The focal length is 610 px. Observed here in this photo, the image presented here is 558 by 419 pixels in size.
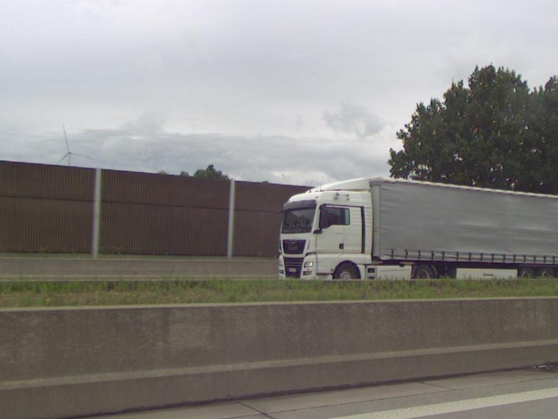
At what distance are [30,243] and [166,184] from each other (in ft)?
19.5

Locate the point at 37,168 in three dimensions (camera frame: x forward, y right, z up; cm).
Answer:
(2425, -935, 152)

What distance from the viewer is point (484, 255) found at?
80.8 ft

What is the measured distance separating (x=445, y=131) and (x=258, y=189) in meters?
25.0

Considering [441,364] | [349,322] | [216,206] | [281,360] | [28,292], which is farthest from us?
[216,206]

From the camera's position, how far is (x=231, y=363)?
638 cm

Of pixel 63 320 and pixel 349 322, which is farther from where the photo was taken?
pixel 349 322

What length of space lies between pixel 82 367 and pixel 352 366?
308 cm

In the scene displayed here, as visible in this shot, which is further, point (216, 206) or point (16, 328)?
point (216, 206)

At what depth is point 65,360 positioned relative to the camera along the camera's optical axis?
18.5ft

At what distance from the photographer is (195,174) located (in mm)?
27381

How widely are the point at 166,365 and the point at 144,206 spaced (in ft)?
68.2

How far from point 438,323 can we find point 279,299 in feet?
7.91

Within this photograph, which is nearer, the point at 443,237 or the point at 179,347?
the point at 179,347

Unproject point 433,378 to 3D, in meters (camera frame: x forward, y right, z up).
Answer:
(7.26, 1.88, -1.96)

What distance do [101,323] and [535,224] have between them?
955 inches

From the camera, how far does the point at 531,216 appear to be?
26.3 meters

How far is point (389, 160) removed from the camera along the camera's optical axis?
179 ft

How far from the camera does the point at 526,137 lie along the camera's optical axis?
4504 centimetres

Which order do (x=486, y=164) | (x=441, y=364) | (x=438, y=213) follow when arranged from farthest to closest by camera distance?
(x=486, y=164) → (x=438, y=213) → (x=441, y=364)

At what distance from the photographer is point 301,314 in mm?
6923

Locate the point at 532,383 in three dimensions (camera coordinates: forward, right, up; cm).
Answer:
(688, 293, -193)

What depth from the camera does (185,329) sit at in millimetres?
6221
